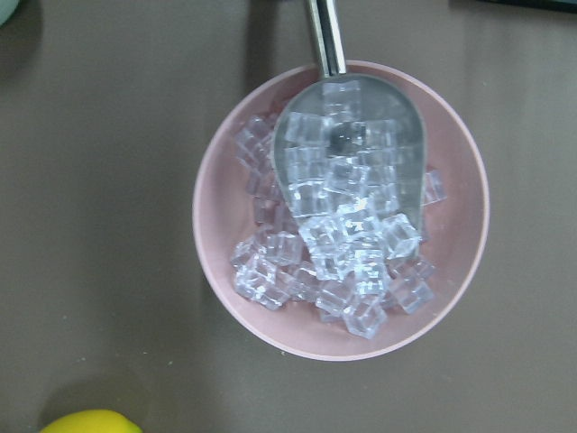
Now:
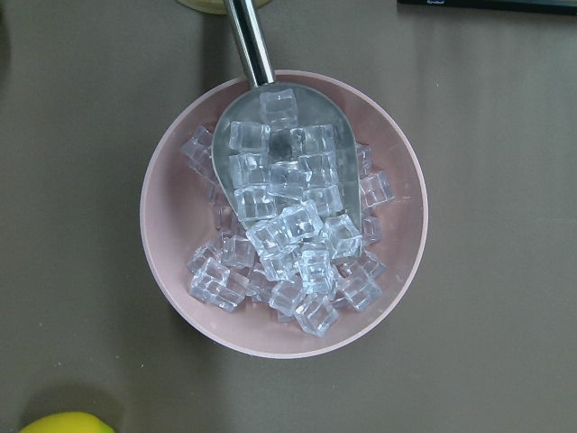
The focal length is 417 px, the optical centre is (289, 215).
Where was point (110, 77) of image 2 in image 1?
[148, 58]
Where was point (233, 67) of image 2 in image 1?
[279, 54]
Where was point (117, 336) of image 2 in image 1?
[146, 332]
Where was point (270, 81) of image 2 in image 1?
[342, 72]
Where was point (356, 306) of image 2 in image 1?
[405, 308]
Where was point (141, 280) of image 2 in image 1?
[173, 274]
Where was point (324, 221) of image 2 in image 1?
[381, 220]
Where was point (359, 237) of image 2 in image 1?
[417, 238]
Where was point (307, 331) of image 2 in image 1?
[354, 332]
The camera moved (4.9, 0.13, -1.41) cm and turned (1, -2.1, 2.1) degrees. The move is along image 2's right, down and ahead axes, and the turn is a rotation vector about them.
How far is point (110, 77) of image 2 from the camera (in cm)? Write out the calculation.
Match in image 1: (148, 58)
Lens distortion: small
Corrected for the turn = (148, 58) rotated by (-1, 2.1, -2.1) degrees = (160, 73)
Shift in x = 160 - 110 = 50 px
Pixels from centre = 160 - 289 = -129 px
Depth = (focal length × move right - pixels from centre × move ahead) / shift = (417 × 4.9 - (-129) × (-1.41)) / 50 = (2043.3 - 181.89) / 50 = 1861.41 / 50 = 37.2 cm
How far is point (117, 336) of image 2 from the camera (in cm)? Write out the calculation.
Match in image 1: (146, 332)
Lens distortion: small
Corrected for the turn = (146, 332) rotated by (-1, 2.1, -2.1) degrees = (167, 343)
Shift in x = 167 - 117 = 50 px
Pixels from centre = 167 - 289 = -122 px
Depth = (focal length × move right - pixels from centre × move ahead) / shift = (417 × 4.9 - (-122) × (-1.41)) / 50 = (2043.3 - 172.02) / 50 = 1871.28 / 50 = 37.4 cm
